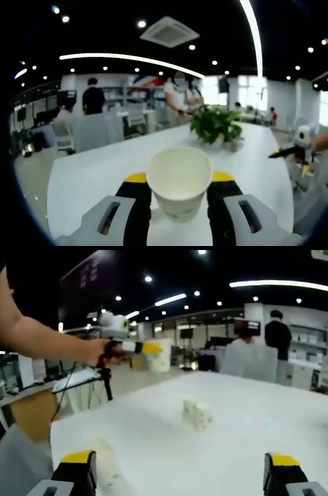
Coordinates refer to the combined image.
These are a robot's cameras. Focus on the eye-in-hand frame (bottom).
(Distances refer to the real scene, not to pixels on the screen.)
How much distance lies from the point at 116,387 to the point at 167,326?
3.482 m

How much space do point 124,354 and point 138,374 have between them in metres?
4.836

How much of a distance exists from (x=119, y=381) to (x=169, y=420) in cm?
424.5

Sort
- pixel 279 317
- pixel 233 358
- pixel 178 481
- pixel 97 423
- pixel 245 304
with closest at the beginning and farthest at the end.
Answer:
pixel 178 481, pixel 97 423, pixel 233 358, pixel 279 317, pixel 245 304

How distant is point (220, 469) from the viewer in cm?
25.5

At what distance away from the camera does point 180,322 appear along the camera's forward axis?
5.848 meters

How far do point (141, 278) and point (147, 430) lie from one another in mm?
3912

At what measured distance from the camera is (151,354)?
36.2cm

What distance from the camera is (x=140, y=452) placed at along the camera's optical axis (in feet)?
1.132

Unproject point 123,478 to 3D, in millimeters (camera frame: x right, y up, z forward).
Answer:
(-100, -234, 255)

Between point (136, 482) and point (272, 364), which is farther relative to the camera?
point (272, 364)

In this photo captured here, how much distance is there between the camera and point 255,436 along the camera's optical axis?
345 mm

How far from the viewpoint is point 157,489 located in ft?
0.737

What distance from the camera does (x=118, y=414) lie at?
1.888ft

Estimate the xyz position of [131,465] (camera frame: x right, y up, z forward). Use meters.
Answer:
(-0.086, -0.223, 0.297)

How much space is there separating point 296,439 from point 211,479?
1.048 feet

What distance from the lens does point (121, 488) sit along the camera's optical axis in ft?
0.745

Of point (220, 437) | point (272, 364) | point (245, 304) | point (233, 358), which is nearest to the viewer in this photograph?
point (220, 437)

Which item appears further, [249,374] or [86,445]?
[249,374]

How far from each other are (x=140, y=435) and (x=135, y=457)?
0.100 metres

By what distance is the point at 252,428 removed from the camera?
15.28 inches

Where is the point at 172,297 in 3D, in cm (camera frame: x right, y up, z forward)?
(22.5, 255.0, 435.0)

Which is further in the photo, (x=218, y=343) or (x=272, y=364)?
(x=218, y=343)
